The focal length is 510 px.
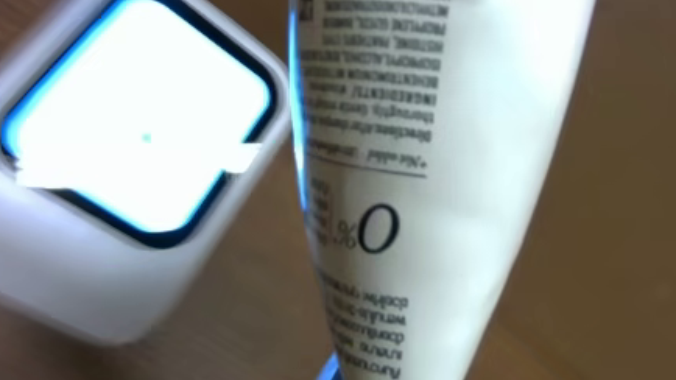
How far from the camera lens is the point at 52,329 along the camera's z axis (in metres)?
0.22

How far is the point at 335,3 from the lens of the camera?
0.201ft

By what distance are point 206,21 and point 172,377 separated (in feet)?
0.51

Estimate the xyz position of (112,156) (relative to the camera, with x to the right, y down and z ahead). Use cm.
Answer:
(-7.8, -1.2, 18.6)

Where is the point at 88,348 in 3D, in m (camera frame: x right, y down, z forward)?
(-0.103, 0.066, 0.222)

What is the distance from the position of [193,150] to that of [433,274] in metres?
0.15

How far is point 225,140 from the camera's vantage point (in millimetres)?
202

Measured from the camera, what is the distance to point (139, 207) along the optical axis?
18.7 cm

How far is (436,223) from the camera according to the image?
0.06m

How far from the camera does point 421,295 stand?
6.2cm

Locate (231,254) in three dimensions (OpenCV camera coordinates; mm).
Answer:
(-54, 34, 270)

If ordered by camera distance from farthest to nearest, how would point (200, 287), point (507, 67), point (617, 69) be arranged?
1. point (200, 287)
2. point (617, 69)
3. point (507, 67)

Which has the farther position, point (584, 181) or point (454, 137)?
point (584, 181)

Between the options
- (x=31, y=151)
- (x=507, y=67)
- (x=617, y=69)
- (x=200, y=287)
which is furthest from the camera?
(x=200, y=287)

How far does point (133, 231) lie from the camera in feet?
0.61

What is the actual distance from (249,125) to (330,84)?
0.15 meters

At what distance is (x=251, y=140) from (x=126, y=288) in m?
0.07

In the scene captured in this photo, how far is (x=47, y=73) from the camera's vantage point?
0.18 meters

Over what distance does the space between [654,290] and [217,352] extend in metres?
0.26

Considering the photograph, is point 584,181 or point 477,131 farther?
point 584,181

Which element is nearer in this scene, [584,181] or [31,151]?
[31,151]

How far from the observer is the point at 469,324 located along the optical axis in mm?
64

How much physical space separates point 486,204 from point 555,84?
1.8cm
